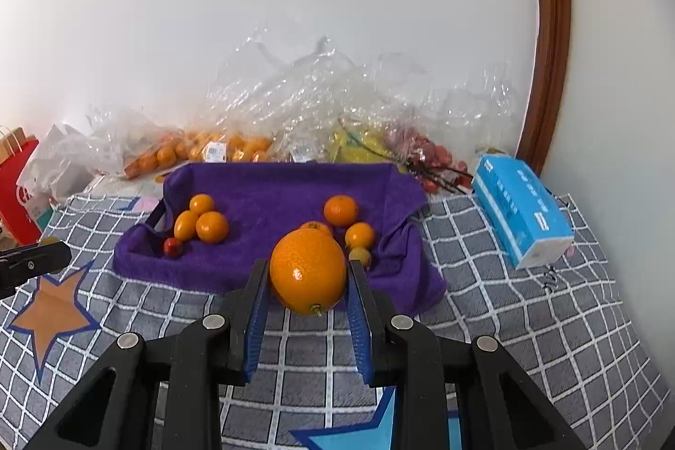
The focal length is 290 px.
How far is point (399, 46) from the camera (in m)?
0.45
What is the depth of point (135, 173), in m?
0.49
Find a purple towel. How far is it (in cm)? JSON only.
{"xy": [264, 200], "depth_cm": 40.7}
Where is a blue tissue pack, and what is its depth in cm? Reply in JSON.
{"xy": [534, 232], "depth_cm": 24.0}
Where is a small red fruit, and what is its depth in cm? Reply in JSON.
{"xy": [171, 247], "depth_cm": 31.7}
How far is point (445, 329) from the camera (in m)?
0.23
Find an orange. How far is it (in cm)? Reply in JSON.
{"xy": [308, 263], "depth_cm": 10.6}
